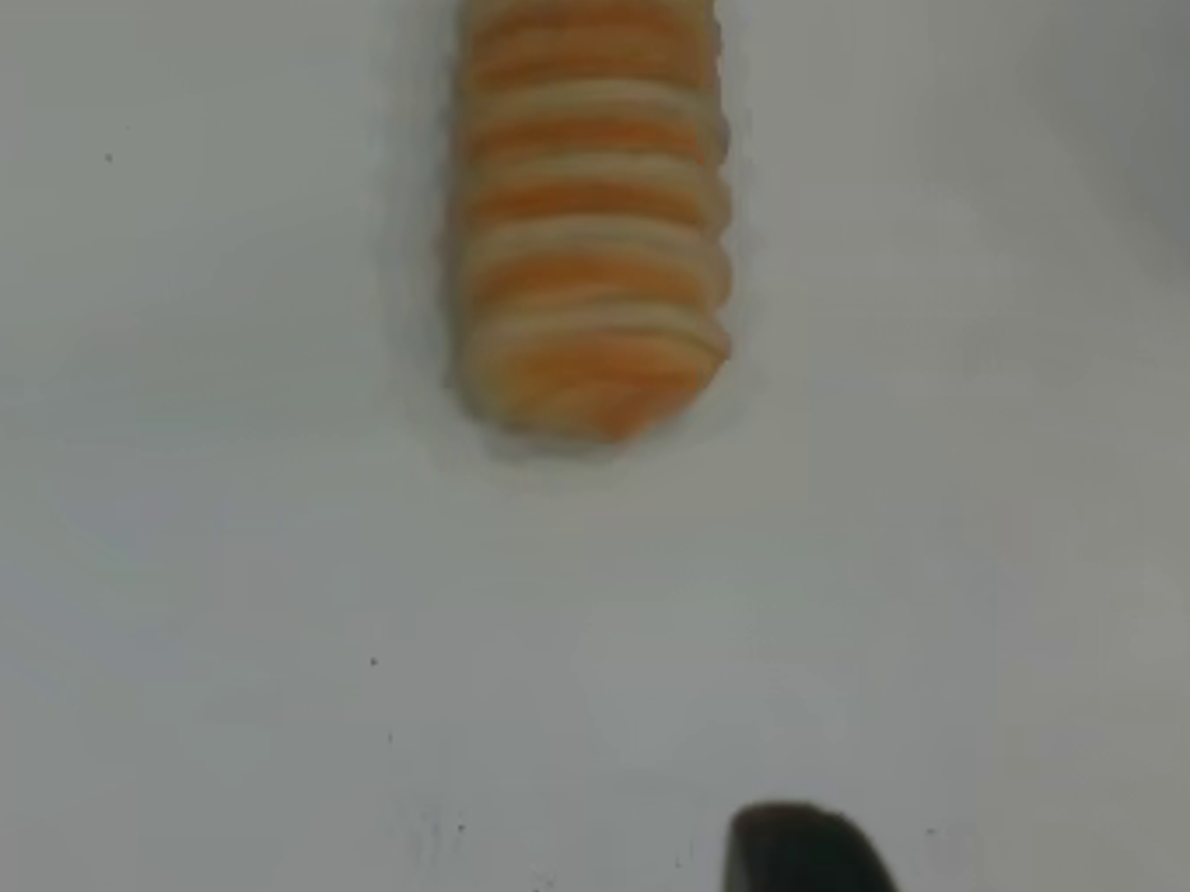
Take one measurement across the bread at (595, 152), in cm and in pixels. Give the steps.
Actual size ≈ 6.2 cm
Endpoints: (456, 152), (722, 152)
Size in the image = 722 - 456 = 266 px
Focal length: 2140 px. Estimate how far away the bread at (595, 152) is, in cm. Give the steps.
Depth = focal length * actual size / size in the image = 2140 * 6.2 / 266 = 49.9 cm
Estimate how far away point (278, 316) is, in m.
0.51
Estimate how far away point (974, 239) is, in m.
0.53
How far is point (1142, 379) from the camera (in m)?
0.52
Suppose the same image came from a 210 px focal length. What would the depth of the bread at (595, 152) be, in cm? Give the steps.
Depth = focal length * actual size / size in the image = 210 * 6.2 / 266 = 4.9 cm
